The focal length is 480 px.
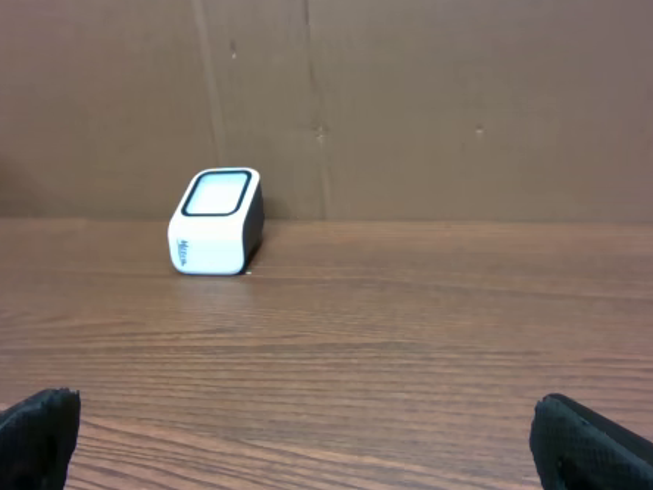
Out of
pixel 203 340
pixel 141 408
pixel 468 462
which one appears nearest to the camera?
pixel 468 462

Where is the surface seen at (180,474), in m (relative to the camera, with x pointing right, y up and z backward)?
(-0.094, -0.147, -0.301)

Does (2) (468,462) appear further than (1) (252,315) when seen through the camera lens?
No

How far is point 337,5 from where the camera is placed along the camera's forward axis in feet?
1.750

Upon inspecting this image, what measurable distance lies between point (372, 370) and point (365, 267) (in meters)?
0.165

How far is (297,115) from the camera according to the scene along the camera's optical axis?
600 mm

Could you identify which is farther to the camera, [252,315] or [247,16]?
[247,16]

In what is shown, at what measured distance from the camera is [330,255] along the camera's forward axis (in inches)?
21.89

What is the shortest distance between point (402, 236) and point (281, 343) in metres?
0.235

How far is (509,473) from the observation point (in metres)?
0.287

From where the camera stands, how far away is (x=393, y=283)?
1.609 feet

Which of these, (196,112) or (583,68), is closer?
(583,68)

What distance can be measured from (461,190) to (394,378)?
0.305 m

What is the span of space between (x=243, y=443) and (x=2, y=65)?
26.53 inches

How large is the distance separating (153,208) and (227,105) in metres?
0.208

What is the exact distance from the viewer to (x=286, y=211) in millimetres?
663

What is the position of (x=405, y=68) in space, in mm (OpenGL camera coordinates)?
(89, 202, -547)

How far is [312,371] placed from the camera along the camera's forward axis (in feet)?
1.246

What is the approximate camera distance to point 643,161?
53.3cm

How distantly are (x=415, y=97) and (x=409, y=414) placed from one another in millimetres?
369

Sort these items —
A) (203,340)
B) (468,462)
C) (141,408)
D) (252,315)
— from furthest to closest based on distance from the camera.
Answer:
(252,315) > (203,340) > (141,408) > (468,462)

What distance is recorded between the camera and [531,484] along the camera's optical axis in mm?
278

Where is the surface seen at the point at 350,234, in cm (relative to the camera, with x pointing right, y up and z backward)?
(3.0, 1.3, -60.1)
